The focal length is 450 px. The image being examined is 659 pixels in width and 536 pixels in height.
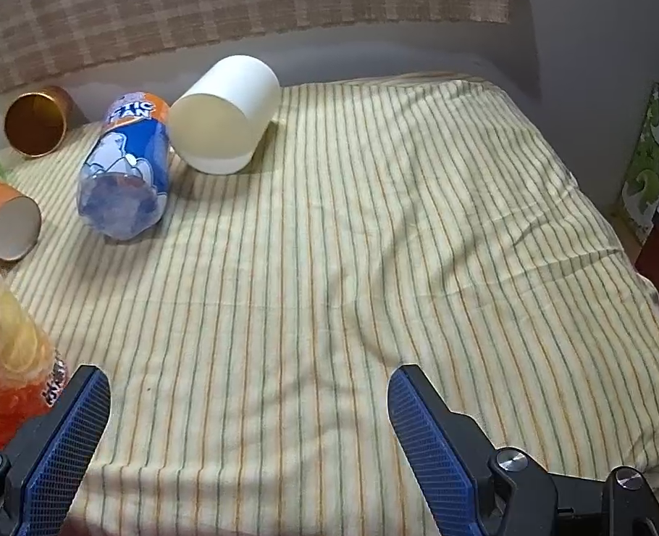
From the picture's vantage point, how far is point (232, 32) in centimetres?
40.7

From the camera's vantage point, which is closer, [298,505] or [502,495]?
[502,495]

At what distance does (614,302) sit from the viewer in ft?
0.778

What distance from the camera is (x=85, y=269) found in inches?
10.75

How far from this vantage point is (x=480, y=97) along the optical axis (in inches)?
16.13

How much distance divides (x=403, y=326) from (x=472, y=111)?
0.817 ft

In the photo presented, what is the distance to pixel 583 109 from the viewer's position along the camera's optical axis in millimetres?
536

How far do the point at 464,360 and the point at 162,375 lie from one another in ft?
0.513

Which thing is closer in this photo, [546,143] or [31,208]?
[31,208]

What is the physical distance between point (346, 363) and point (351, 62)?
35.6cm

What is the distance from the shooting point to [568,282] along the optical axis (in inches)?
9.83

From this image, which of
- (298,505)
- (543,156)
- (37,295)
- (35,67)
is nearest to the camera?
(298,505)

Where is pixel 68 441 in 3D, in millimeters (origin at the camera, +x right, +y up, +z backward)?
(-53, -37, -76)

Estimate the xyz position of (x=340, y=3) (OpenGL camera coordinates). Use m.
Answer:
(0.021, 0.268, -0.401)

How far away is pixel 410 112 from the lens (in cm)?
37.9

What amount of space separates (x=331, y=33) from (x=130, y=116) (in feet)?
0.791

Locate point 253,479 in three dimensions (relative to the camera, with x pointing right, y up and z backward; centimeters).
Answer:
(-3.0, -9.3, -17.9)

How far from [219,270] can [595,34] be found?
1.807 ft

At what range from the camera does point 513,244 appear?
0.891ft

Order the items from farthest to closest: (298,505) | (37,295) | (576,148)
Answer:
(576,148)
(37,295)
(298,505)

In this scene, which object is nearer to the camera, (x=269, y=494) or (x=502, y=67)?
(x=269, y=494)

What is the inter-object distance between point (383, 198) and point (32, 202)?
25.9 centimetres

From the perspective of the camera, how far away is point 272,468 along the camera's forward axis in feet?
0.603
